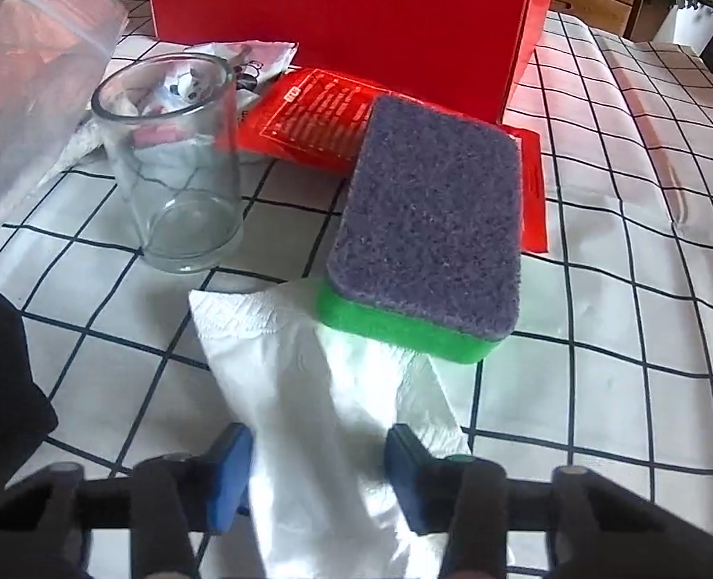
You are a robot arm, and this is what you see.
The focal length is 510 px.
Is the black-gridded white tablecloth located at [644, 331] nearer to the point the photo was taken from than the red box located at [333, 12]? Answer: Yes.
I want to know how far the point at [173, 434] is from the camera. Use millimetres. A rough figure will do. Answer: 162
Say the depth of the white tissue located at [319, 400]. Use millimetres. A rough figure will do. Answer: 153
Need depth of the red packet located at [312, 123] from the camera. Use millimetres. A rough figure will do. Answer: 244
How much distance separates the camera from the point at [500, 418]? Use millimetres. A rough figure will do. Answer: 176
